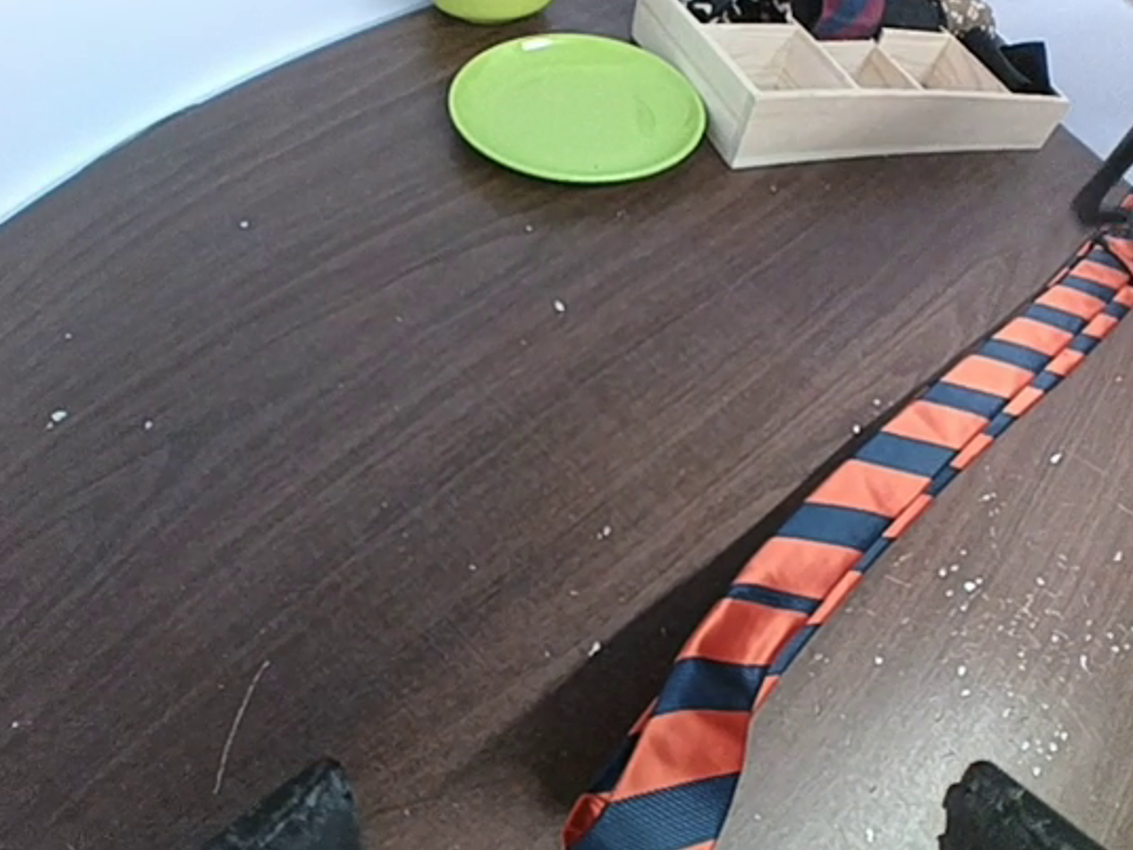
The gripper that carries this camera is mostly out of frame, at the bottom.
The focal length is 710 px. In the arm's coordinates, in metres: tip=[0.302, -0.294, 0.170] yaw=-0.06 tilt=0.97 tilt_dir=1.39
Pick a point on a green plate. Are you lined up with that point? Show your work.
Green plate: pixel (554, 106)
Spot straight below the gripper: (593, 818)
Error right in the image ≈ -0.037 m
Error up in the image ≈ 0.372 m
Image right, in the arm's axes = (cos(yaw), sin(yaw)) = (cos(-0.06), sin(-0.06)) = (0.998, -0.060)
Image up, in the arm's axes = (-sin(yaw), cos(yaw)) = (0.060, 0.998)
Move = error right × image right + error up × image up = -0.037 × (0.998, -0.060) + 0.372 × (0.060, 0.998) = (-0.015, 0.373) m
Target = tip + move = (0.302, -0.294) + (-0.015, 0.373) = (0.287, 0.079) m
Length of the move = √((-0.015)² + 0.373²) = 0.373 m
Lined up (within 0.02 m)? 0.373 ≥ 0.02, so no
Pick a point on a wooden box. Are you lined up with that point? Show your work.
Wooden box: pixel (789, 96)
Spot straight below the gripper: (593, 818)
Error right in the image ≈ 0.093 m
Error up in the image ≈ 0.351 m
Image right, in the arm's axes = (cos(yaw), sin(yaw)) = (cos(-0.06), sin(-0.06)) = (0.998, -0.060)
Image up, in the arm's axes = (-sin(yaw), cos(yaw)) = (0.060, 0.998)
Move = error right × image right + error up × image up = 0.093 × (0.998, -0.060) + 0.351 × (0.060, 0.998) = (0.114, 0.345) m
Target = tip + move = (0.302, -0.294) + (0.114, 0.345) = (0.416, 0.051) m
Length of the move = √(0.114² + 0.345²) = 0.363 m
Lined up (within 0.02 m)? 0.363 ≥ 0.02, so no
